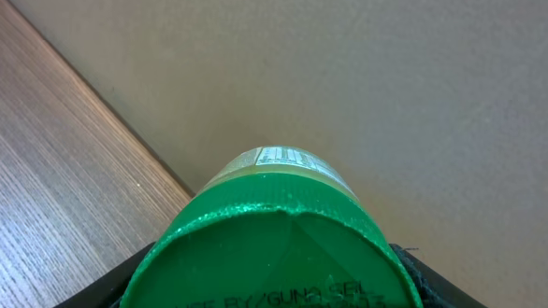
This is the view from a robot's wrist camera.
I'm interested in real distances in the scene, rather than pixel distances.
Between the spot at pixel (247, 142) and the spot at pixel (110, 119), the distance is 7.8 inches.
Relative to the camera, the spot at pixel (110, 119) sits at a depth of 14.3 inches.
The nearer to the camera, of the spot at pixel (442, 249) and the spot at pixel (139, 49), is the spot at pixel (442, 249).
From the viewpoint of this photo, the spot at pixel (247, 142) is 10.7 inches away.
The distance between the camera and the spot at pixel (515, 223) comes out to 6.4 inches.
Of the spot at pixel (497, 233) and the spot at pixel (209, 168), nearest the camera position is the spot at pixel (497, 233).
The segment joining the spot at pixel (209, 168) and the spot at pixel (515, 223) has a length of 9.9 inches.
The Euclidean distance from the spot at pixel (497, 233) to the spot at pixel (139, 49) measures 13.7 inches.
